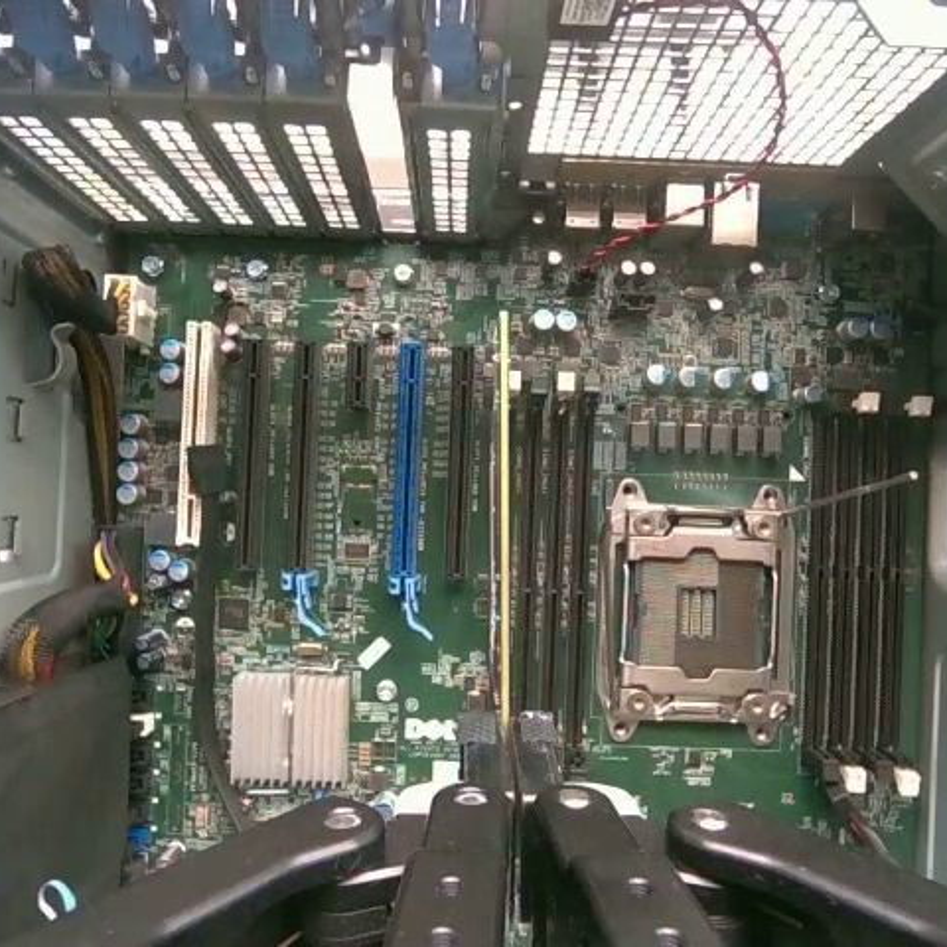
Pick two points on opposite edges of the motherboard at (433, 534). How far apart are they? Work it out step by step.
Physical size ≈ 30.8 cm
Opposite edges: (143, 535), (922, 533)
Apparent size = sqrt((922 - 143)^2 + (535 - 533)^2) = 779 px
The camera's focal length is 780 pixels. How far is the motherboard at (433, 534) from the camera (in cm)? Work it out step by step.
Distance = focal length * physical size / apparent size = 780 * 30.8 / 779 = 30.8 cm
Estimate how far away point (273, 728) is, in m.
0.294
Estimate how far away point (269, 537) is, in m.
0.307
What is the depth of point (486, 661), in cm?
30.6
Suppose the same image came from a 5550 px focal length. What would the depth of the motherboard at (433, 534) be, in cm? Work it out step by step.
Distance = focal length * physical size / apparent size = 5550 * 30.8 / 779 = 219.4 cm
